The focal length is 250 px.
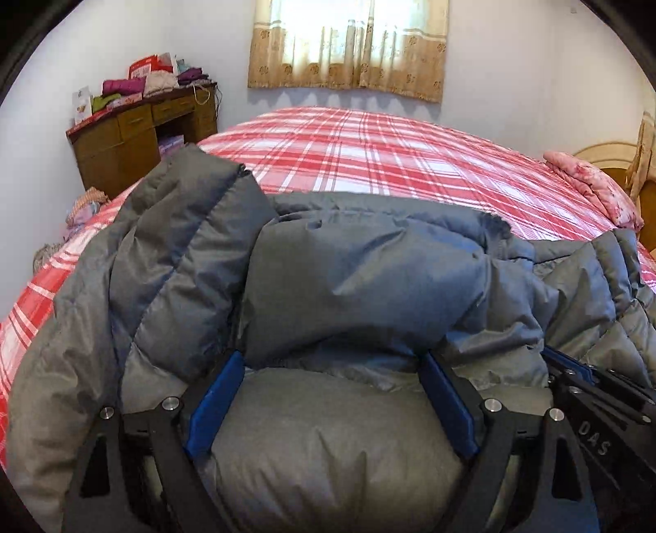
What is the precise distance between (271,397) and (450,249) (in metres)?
0.10

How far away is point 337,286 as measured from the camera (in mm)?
94

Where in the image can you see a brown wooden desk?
[135, 140]

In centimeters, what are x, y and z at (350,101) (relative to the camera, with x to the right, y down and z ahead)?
(15.5, -140.2, 158.4)

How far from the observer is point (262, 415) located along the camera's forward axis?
0.243 feet

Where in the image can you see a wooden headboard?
(607, 160)

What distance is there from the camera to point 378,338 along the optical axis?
3.67 inches

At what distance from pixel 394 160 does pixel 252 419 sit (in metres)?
0.43

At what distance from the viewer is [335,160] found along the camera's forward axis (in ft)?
1.18

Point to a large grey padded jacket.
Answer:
(369,279)

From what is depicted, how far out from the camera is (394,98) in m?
1.51

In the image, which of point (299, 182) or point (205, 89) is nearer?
point (299, 182)

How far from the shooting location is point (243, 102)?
1.64 meters

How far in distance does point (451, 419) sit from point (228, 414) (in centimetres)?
7.6

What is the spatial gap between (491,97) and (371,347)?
7.450 ft

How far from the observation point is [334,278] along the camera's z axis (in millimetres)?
95

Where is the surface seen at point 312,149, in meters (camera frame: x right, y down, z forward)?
(-0.031, -0.234, 0.400)

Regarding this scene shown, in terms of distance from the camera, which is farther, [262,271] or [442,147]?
[442,147]

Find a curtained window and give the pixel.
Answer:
[349, 45]

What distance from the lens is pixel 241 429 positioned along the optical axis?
68 mm

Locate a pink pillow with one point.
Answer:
(591, 185)

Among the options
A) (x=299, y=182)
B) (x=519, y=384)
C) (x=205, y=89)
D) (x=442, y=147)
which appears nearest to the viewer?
(x=519, y=384)
